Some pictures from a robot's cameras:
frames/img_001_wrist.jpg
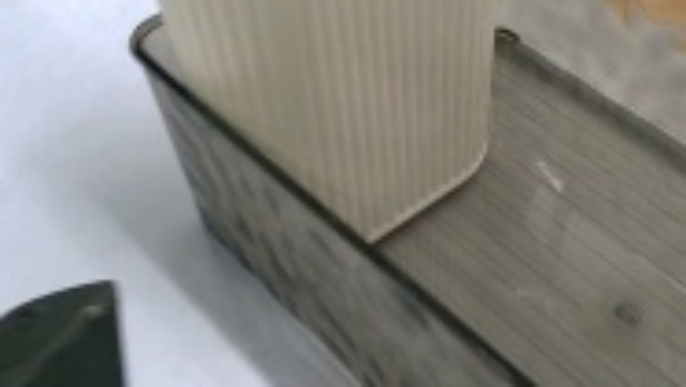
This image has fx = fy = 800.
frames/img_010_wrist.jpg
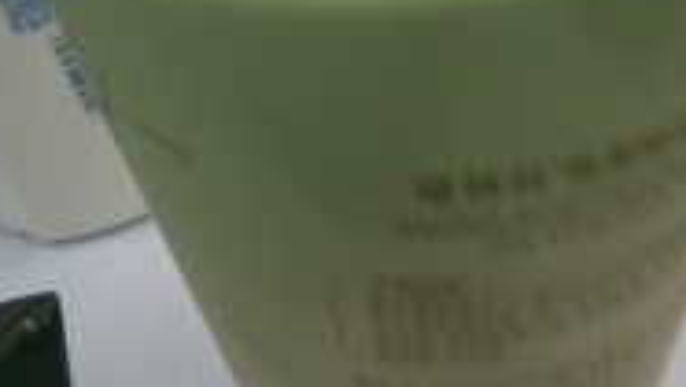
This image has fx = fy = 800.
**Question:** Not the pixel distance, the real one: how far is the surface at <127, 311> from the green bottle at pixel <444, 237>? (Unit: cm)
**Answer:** 21.1 centimeters

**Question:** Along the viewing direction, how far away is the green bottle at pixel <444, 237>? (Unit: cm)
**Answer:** 7.1 centimeters

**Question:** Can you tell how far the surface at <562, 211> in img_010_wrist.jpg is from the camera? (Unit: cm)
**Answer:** 6.9 centimeters

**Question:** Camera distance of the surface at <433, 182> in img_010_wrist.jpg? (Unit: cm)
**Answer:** 6.6 centimeters

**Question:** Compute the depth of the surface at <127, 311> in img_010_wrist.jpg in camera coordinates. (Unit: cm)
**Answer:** 26.3 centimeters

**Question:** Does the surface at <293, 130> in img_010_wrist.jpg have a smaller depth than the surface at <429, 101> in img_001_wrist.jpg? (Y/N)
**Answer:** Y

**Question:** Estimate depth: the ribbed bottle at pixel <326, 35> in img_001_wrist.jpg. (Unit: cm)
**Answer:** 20.0 centimeters

